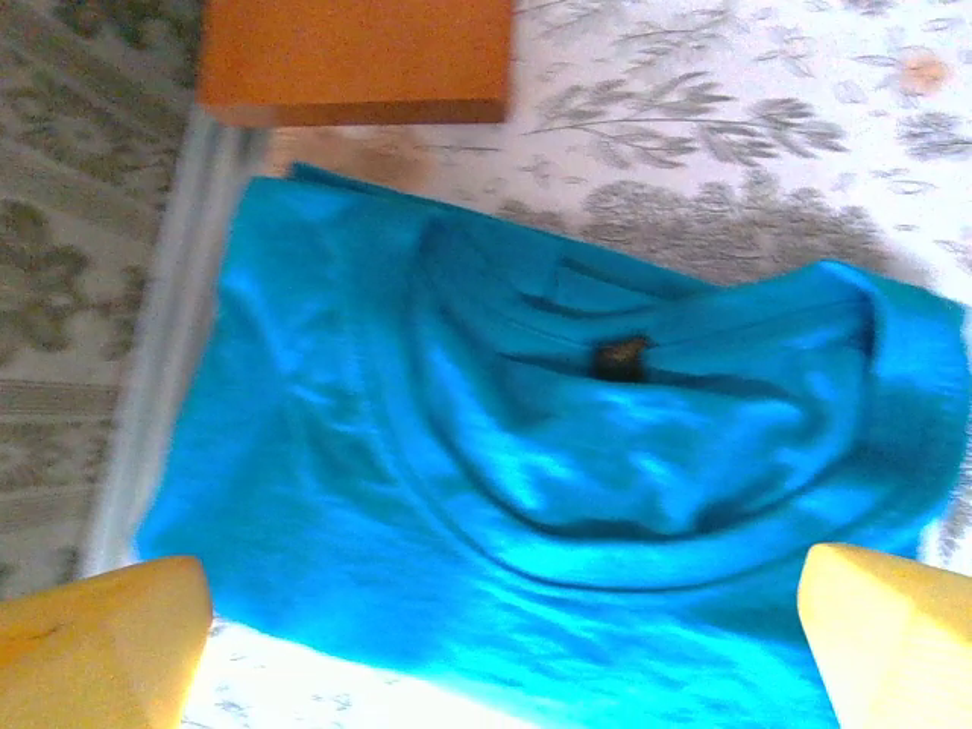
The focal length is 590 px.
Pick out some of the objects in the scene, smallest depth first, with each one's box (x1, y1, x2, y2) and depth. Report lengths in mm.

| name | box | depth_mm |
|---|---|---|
| blue t-shirt | [138, 169, 969, 729] | 167 |
| orange box | [197, 0, 512, 126] | 224 |

